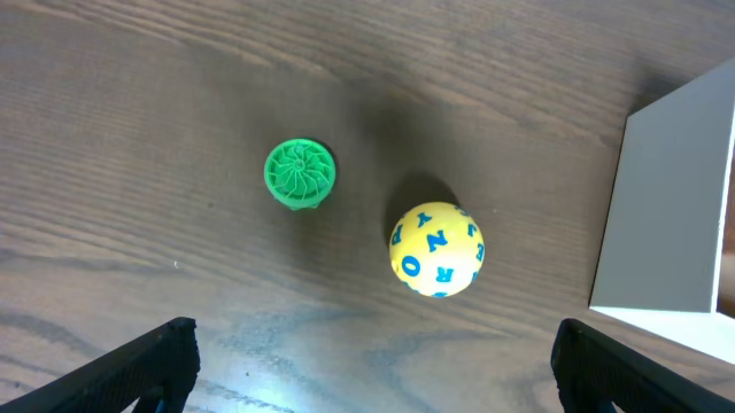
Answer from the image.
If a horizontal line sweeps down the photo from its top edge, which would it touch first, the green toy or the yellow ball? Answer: The green toy.
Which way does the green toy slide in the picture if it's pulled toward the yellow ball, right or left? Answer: Right.
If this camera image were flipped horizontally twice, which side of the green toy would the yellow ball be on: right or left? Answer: Right.
